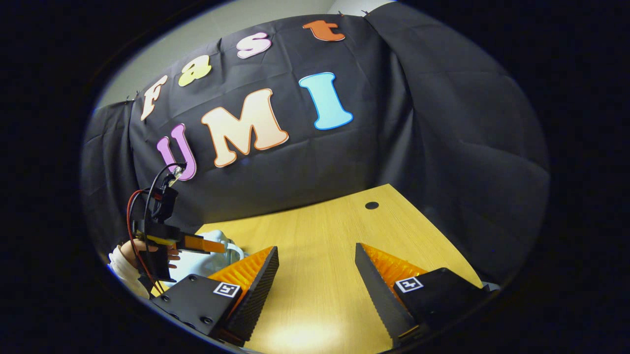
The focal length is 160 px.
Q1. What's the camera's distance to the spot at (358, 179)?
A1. Roughly 72.5 cm.

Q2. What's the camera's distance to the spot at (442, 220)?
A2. Roughly 64.5 cm.

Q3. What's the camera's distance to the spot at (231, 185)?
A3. Roughly 68.3 cm.

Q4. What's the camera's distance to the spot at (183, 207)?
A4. Roughly 69.1 cm.

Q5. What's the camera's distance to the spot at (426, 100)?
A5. Roughly 49.7 cm.

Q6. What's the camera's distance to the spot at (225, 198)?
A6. Roughly 70.7 cm.

